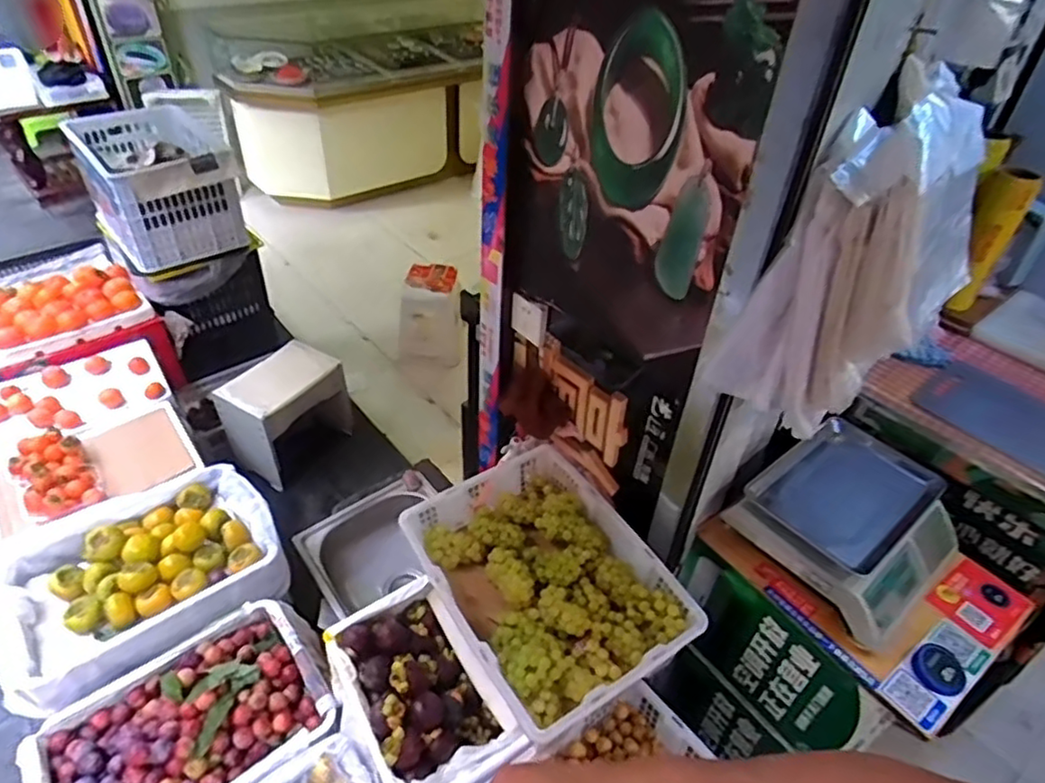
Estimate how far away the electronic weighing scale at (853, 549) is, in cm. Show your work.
Edge pixels: (780, 457), (928, 591)
Real size ≈ 36.7 cm
Apparent size = √((928 - 780)² + (591 - 457)²) = 200 px
Focal length ≈ 650 px
Depth = focal length × real size / apparent size = 650 × 36.7 / 200 = 119.3 cm
